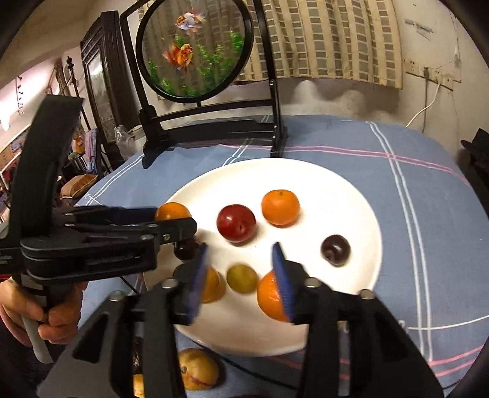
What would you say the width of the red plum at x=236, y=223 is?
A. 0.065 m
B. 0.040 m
B
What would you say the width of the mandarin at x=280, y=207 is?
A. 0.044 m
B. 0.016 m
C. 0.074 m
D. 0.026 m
A
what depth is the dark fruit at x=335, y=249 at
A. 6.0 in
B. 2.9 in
A
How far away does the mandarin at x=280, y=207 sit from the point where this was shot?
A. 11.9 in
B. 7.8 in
B
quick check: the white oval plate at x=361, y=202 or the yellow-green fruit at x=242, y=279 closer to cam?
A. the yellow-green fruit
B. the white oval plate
A
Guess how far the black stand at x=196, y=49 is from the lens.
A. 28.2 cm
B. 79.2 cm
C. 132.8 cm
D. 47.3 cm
A
